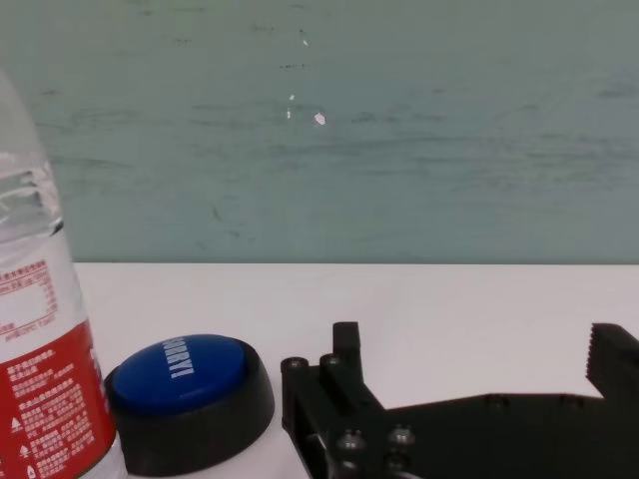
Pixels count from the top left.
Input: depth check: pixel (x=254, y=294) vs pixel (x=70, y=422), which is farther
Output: Pixel (x=254, y=294), I'd say.
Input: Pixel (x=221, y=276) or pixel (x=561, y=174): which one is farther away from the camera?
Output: I think pixel (x=221, y=276).
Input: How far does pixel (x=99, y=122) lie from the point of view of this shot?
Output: The camera is 21.1 inches from pixel (x=99, y=122).
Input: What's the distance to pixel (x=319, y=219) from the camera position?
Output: That's 20.1 inches.
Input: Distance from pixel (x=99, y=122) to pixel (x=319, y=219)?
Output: I'd say 8.4 inches.
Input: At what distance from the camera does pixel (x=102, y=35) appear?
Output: I'd say 19.9 inches.
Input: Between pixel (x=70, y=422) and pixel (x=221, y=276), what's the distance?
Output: Somewhere around 11.8 inches.
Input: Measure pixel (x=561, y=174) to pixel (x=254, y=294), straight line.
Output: About 9.8 inches.
